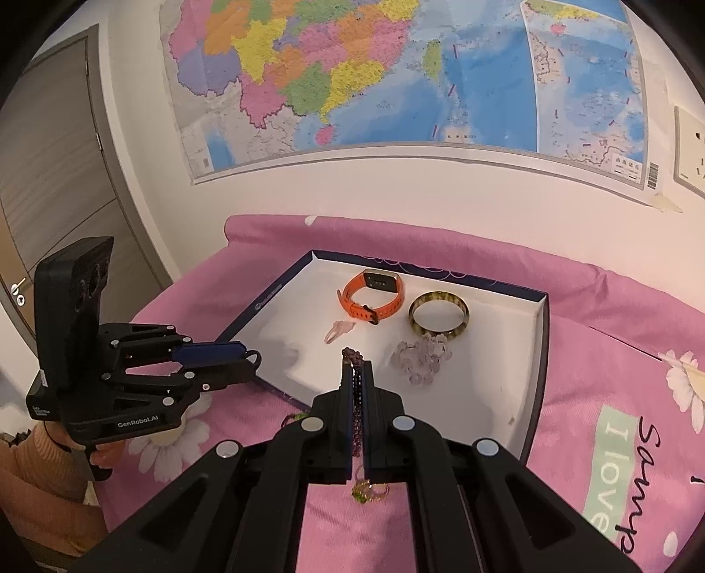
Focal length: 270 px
The actual distance between the point at <219, 237> and the point at <499, 192> is close to 0.716 metres.
The point at <499, 192> appears at a camera distance of 0.255 metres.
The point at <350, 341> has a depth from the camera of 0.265 metres.
Straight-line distance, the point at <448, 513> to the point at <292, 385>: 0.214 metres.
The point at <228, 335> is at a depth of 0.272 metres.
The point at <292, 385> is at a depth of 0.239 metres.
Comparing how far the point at <448, 513> and the point at <219, 237> are from the camera, the farther is the point at <219, 237>.
The vector from the point at <350, 341> to the point at <228, 335> has a length of 0.133 metres.
